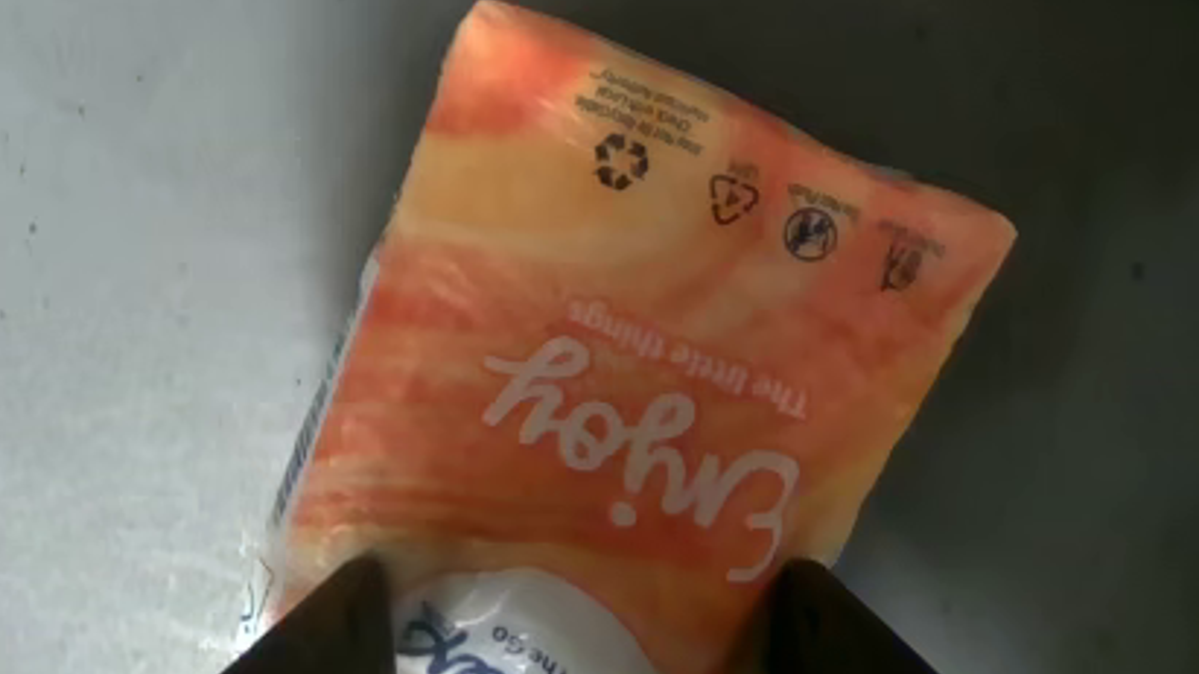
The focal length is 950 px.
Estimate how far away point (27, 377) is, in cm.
11.3
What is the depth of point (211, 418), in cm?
11.3
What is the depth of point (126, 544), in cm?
11.5
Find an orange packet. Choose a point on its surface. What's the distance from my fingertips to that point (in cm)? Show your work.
Where the fingertips would meet: at (564, 612), depth ≈ 9.5 cm
Orange packet: at (672, 293), depth ≈ 8.1 cm
Forward = object depth − fingertip depth = 8.1 − 9.5 = -1.4 cm
Right of the fingertips ≈ 0.9 cm
Down from the fingertips ≈ -3.2 cm
Straight-line distance = √(forward² + right² + down²) = √((-1.4)² + 0.9² + (-3.2)²) = 3.6 cm
